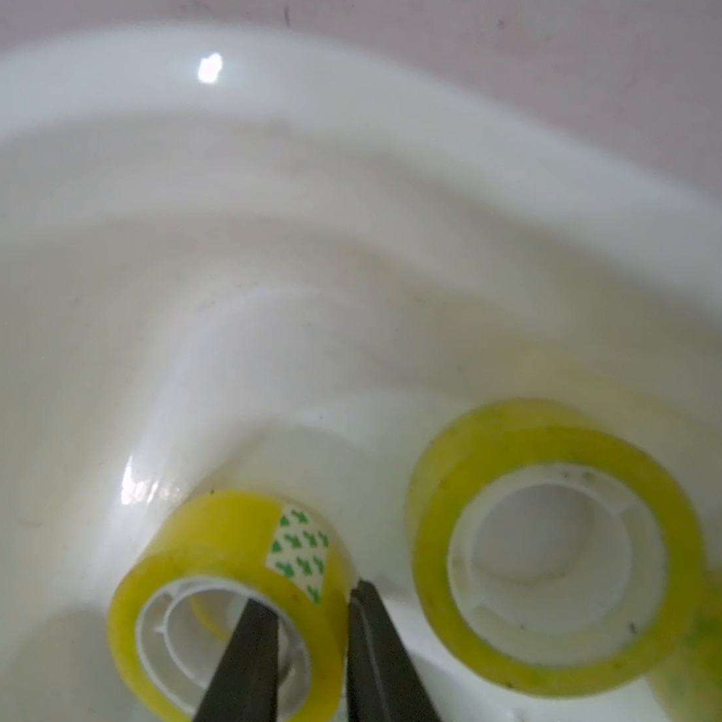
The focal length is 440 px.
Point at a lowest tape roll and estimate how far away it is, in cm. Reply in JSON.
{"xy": [558, 557], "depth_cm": 9.7}
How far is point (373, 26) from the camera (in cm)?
8.9
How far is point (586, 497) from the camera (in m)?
0.095
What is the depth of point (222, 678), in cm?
6.9
